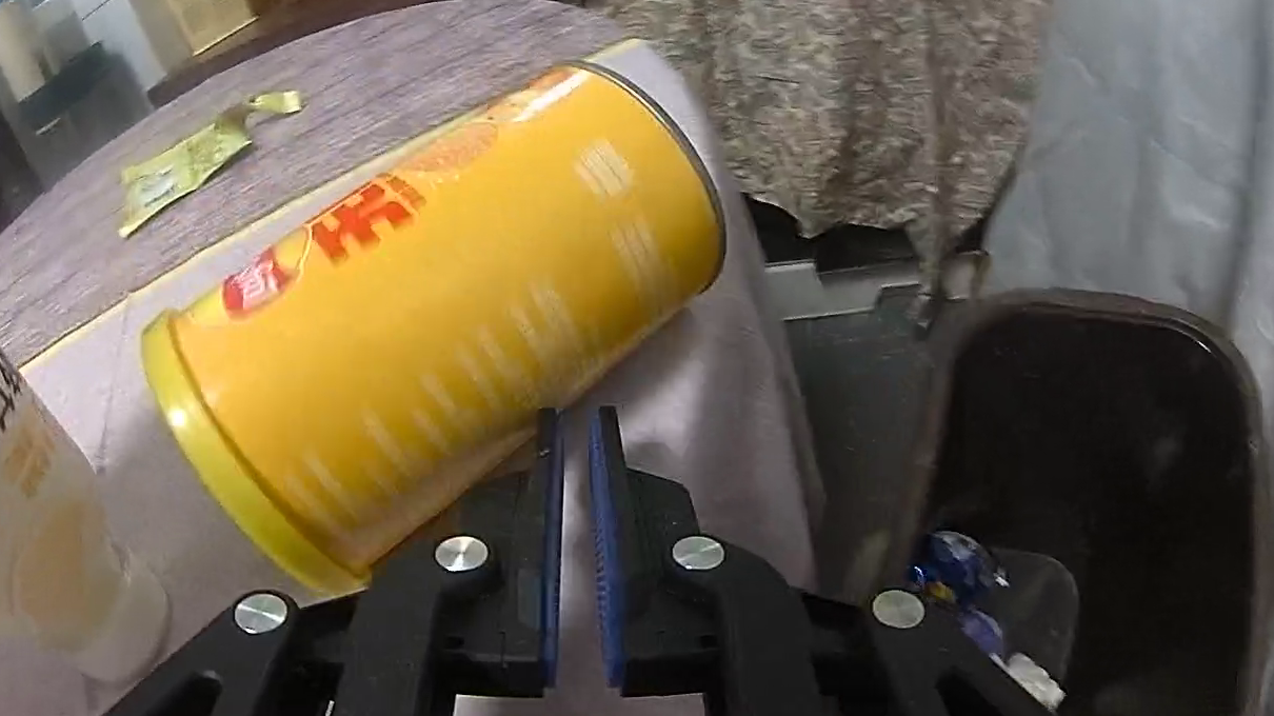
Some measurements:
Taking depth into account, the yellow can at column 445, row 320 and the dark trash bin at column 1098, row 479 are 48.2 centimetres apart.
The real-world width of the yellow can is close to 5.8 centimetres.
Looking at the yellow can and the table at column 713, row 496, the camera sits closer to the yellow can.
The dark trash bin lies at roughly 33.4 centimetres from the camera.
